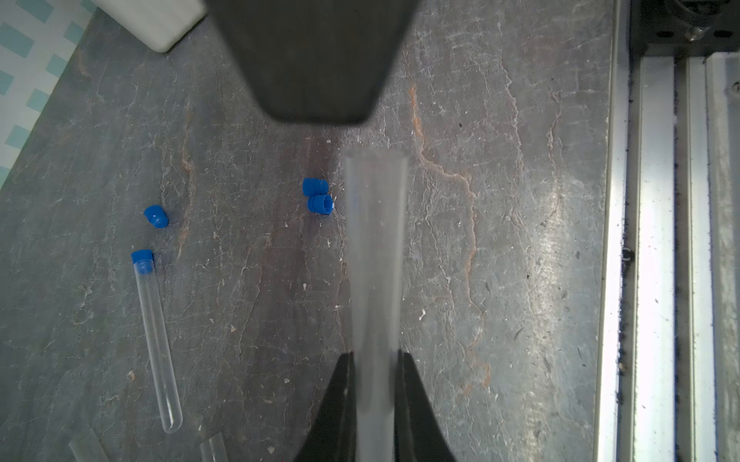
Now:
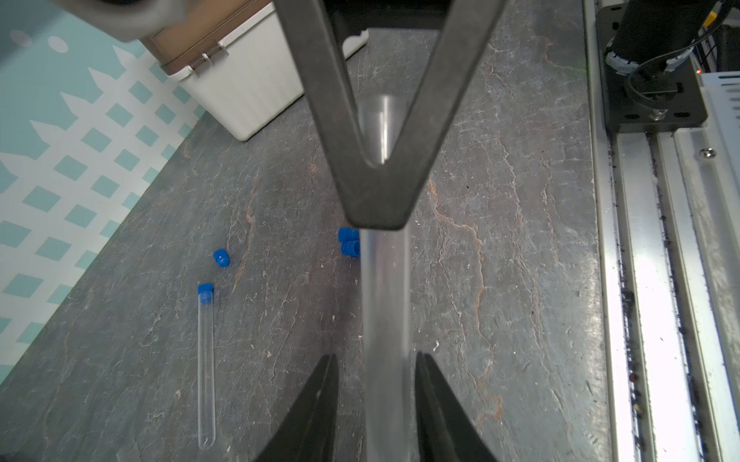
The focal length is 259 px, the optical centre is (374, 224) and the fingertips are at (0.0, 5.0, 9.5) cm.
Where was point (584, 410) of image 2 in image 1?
[572, 375]
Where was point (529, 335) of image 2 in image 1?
[523, 300]
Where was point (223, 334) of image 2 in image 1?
[175, 308]
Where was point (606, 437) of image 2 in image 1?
[591, 398]
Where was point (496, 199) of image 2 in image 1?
[494, 142]
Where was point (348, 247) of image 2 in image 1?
[317, 202]
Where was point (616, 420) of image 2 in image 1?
[601, 381]
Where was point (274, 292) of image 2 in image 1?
[230, 258]
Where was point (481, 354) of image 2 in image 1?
[470, 322]
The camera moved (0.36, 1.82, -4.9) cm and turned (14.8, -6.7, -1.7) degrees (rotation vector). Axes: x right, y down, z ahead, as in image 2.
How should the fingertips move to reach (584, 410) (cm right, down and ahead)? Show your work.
In image 1: (572, 375)
Lens distortion: small
Without the rotation = (572, 375) rotated by (-14.8, 6.7, 1.7) degrees = (677, 522)
Disparity in y = 522 − 410 = 112 px
Pixels from centre = 522 − 224 = 298 px
Depth = (focal length × move down − pixels from centre × move ahead) ÷ disparity = (259 × 1.82 − 298 × (-4.9)) ÷ 112 = (471.38 − (-1460.2)) ÷ 112 = 1931.58 ÷ 112 = 17.2 cm
Right of the camera ≈ 14.0 cm
Down from the camera ≈ 11.7 cm
From the fingertips = (right, down, depth) − fingertips = (14.0, 11.7, 17.2) − (0.0, 5.0, 9.5) = (14.0, 6.7, 7.7) cm
Between the fingers? no
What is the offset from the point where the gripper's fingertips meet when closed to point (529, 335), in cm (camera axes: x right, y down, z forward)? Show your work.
In image 1: (523, 300)
Lens distortion: small
Without the rotation = (523, 300) rotated by (-14.8, 6.7, 1.7) degrees = (586, 398)
Disparity in y = 398 − 335 = 63 px
Pixels from centre = 398 − 224 = 174 px
Depth = (focal length × move down − pixels from centre × move ahead) ÷ disparity = (259 × 1.82 − 174 × (-4.9)) ÷ 63 = (471.38 − (-852.6)) ÷ 63 = 1323.98 ÷ 63 = 21.0 cm
Right of the camera ≈ 12.6 cm
Down from the camera ≈ 8.5 cm
From the fingertips = (right, down, depth) − fingertips = (12.6, 8.5, 21.0) − (0.0, 5.0, 9.5) = (12.6, 3.5, 11.5) cm
Between the fingers? no
